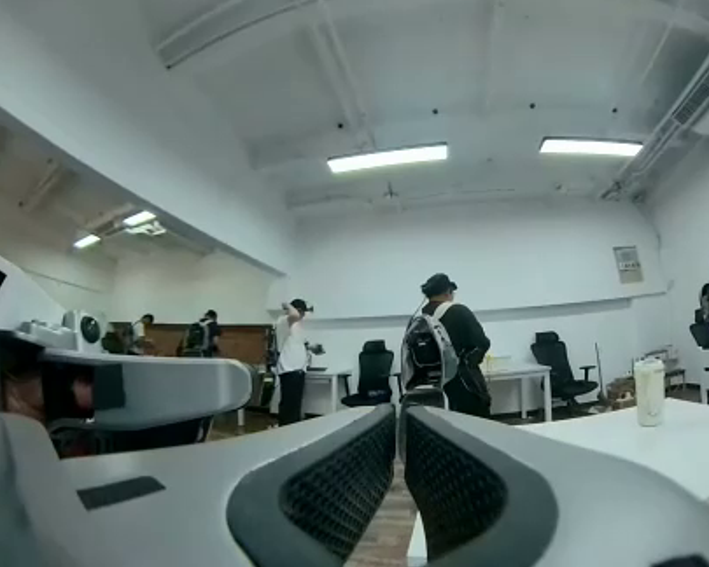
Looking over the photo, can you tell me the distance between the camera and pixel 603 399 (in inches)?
83.82

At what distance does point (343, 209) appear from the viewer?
145.67 inches

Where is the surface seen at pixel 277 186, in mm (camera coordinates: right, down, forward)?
(-1085, -1316, 3511)

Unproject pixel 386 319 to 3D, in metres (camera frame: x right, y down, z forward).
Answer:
(0.403, 0.472, 3.401)

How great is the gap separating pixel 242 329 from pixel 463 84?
166.24 inches

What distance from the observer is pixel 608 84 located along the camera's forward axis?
4.658ft

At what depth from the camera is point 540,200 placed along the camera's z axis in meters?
2.983

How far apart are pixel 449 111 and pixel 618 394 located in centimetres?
380.4

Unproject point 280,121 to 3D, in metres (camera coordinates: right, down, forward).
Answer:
(-0.837, -1.705, 2.558)

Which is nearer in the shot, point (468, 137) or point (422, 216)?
point (468, 137)

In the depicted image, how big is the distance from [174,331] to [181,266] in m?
1.198

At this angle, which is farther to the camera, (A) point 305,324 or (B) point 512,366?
(A) point 305,324

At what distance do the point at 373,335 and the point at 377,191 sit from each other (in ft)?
6.312

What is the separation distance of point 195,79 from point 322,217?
94.42 inches

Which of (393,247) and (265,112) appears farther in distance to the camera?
(393,247)

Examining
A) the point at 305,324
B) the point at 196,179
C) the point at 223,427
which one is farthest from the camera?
the point at 305,324

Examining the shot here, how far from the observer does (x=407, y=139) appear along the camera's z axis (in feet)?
8.732

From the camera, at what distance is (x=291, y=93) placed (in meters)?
2.215

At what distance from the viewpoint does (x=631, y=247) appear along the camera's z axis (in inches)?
94.67

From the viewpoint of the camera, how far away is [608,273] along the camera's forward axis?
97.79 inches

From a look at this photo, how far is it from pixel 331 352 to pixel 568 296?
319.0cm

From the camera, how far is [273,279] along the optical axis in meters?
3.836

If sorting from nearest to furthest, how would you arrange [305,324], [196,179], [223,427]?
[196,179], [223,427], [305,324]
